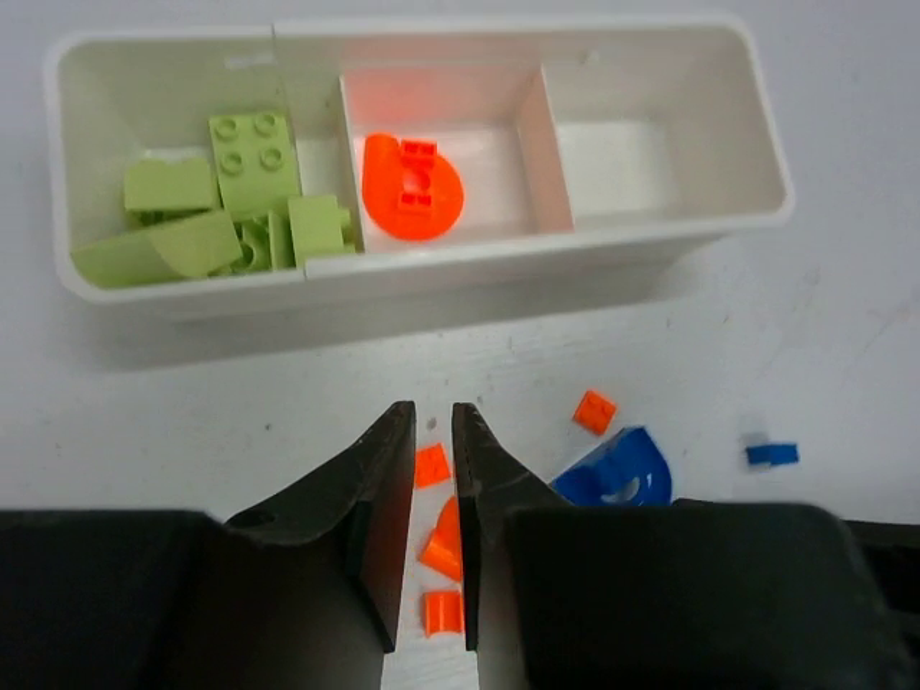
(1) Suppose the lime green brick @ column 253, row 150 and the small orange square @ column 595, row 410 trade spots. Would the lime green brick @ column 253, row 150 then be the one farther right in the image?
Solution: yes
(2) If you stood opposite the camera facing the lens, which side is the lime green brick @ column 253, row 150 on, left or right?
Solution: right
